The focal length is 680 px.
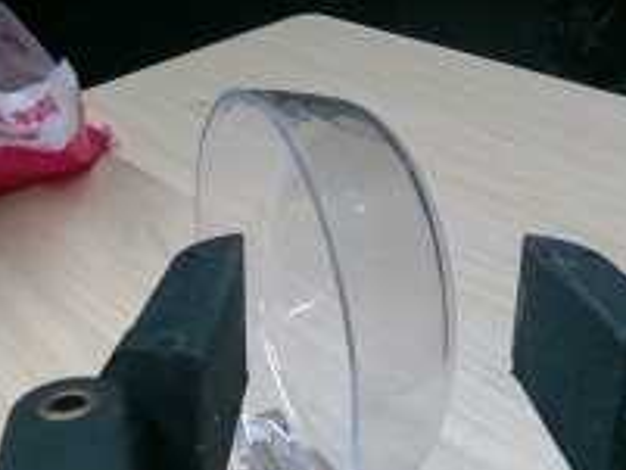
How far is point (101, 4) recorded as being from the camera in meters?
1.27

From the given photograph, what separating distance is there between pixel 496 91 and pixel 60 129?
32.3 centimetres

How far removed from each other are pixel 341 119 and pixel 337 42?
568 millimetres

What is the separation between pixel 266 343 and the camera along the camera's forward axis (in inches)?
6.20

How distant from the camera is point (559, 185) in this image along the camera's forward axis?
415 mm

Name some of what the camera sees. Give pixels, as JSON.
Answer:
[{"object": "lid", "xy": [331, 294]}]

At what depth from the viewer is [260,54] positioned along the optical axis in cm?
63.3

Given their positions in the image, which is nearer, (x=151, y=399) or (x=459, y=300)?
(x=151, y=399)

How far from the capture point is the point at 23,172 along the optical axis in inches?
17.56

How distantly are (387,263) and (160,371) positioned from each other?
0.04 m

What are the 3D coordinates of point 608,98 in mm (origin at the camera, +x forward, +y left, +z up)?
(508, -224, 104)

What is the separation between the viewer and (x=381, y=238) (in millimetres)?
98

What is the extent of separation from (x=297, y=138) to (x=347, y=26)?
0.62m

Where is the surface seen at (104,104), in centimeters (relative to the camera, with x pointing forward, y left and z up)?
(56.6, 17.3, 10.8)

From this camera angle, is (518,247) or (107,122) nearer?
(518,247)

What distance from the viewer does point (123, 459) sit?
6.1 centimetres

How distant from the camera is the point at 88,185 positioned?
458 millimetres

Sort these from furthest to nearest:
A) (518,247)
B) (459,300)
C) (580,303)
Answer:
(518,247) > (459,300) > (580,303)
